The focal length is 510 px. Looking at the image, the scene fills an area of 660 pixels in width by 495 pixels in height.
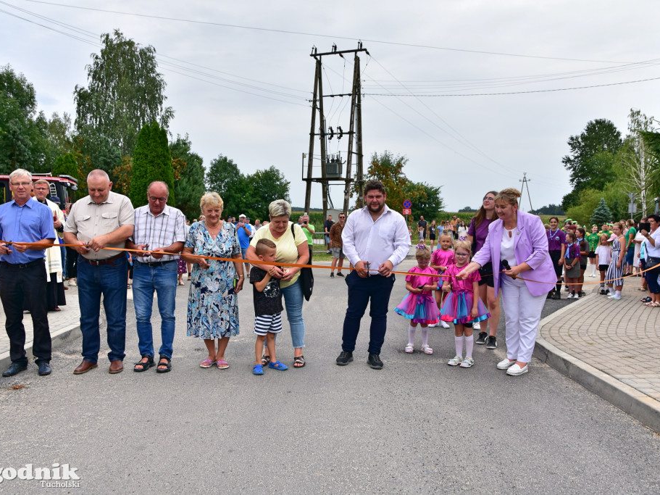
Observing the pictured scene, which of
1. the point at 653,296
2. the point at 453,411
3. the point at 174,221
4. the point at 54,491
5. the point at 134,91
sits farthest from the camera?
the point at 134,91

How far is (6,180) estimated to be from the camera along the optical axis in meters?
12.9

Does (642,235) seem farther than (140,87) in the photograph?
No

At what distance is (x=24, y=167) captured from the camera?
3785 centimetres

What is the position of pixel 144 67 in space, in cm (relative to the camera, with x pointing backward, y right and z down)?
(-4172, -1514, -1466)

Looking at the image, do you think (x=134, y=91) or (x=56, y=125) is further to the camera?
(x=56, y=125)

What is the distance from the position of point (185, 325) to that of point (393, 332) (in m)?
3.33

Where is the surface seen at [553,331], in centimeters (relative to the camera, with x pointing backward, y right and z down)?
(-747, 322, 121)

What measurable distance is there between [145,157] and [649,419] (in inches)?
1108

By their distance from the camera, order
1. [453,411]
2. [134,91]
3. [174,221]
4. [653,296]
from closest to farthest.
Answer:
[453,411] → [174,221] → [653,296] → [134,91]

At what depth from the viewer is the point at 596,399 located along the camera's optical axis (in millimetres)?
4849

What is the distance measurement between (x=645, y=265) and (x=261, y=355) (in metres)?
8.79

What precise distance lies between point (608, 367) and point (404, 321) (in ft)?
12.6

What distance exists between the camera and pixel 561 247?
10978 mm

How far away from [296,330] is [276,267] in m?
0.87

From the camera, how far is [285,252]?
18.4 feet

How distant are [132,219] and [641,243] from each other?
1001 centimetres

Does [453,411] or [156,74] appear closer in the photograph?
[453,411]

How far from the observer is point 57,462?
334 cm

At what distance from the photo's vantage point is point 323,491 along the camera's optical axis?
3031 millimetres

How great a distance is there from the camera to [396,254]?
5714mm

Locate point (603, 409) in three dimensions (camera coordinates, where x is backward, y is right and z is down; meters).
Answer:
(-4.57, 2.41, 1.43)

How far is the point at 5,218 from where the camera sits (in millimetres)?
5292
